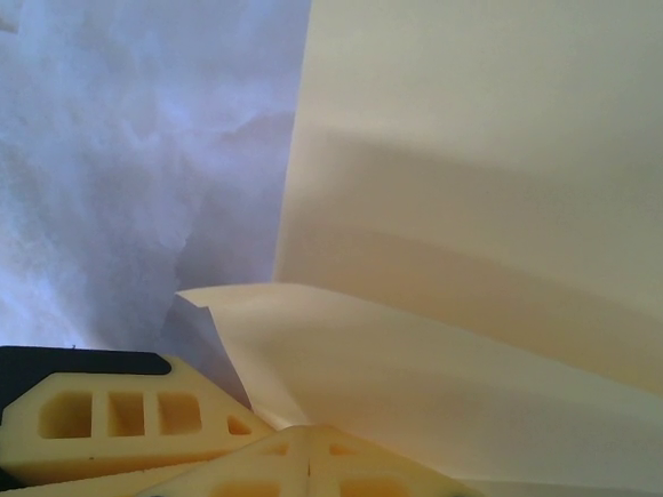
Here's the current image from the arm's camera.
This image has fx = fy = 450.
| Image vertical correction to aim the fingers at the paper at <480, 187> | Up |
| fingertip-to-paper at <480, 187> lateral offset | 2.4 centimetres to the right |
| the paper at <480, 187> distance to camera | 6.5 centimetres |
